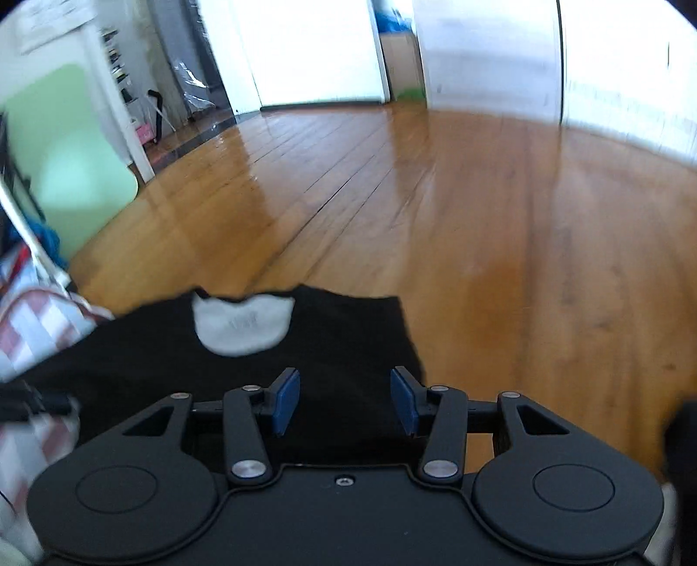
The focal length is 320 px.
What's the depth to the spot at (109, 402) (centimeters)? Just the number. 30.5
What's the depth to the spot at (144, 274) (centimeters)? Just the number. 51.7
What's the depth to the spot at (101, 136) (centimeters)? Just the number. 75.8
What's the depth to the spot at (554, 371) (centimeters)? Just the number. 25.9
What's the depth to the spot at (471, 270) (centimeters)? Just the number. 37.4
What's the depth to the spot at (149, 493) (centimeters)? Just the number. 4.4
